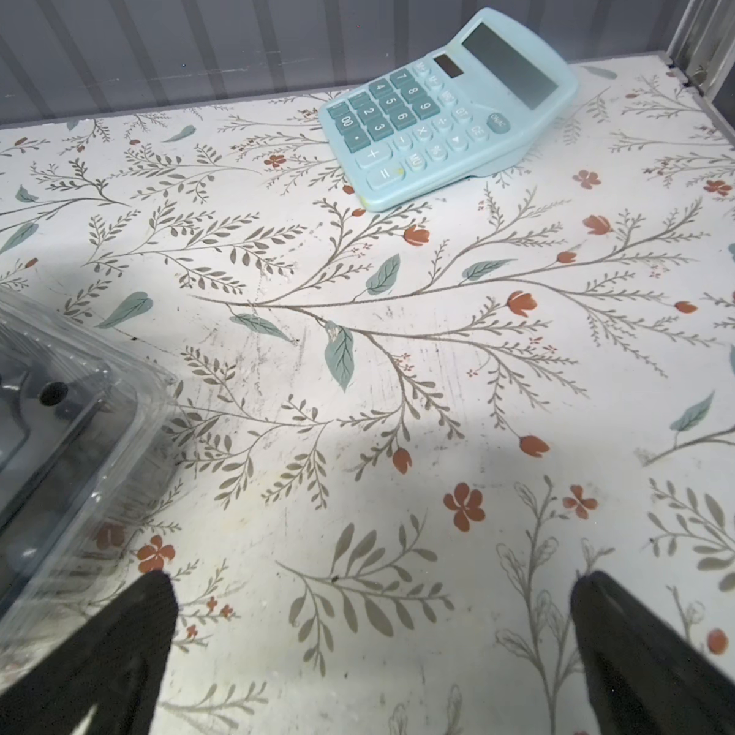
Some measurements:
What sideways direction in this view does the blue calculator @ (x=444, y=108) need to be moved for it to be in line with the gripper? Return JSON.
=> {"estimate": "left"}
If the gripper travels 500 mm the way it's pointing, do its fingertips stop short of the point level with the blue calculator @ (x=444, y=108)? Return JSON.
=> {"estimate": false}
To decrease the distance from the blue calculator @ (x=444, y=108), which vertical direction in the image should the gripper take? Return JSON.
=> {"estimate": "up"}
